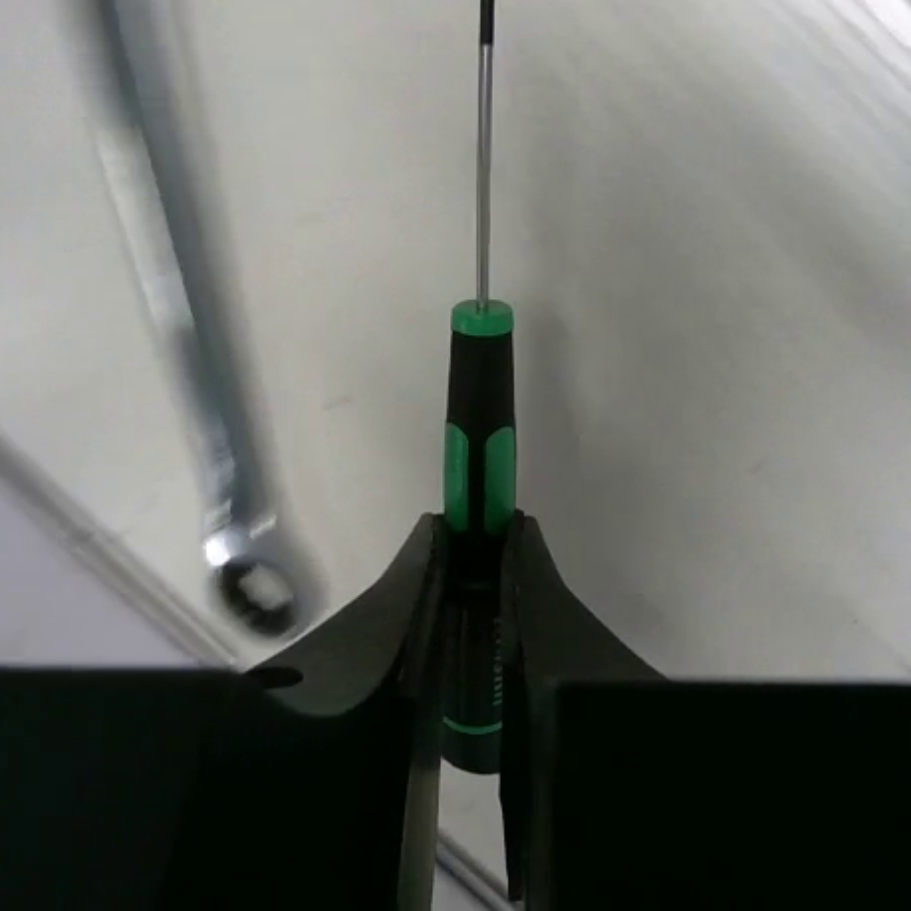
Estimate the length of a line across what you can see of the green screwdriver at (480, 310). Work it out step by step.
Real span ≈ 13.0 cm
Edges: (480, 56), (480, 773)
Span in the image = 773 − 56 = 717 px
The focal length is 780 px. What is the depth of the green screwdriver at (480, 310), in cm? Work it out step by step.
Depth = focal length × real span / span in the image = 780 × 13.0 / 717 = 14.1 cm
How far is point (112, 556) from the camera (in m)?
0.235
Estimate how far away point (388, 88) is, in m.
0.151
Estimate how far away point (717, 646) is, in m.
0.188
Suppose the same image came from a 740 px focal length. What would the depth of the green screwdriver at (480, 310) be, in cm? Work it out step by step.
Depth = focal length × real span / span in the image = 740 × 13.0 / 717 = 13.4 cm
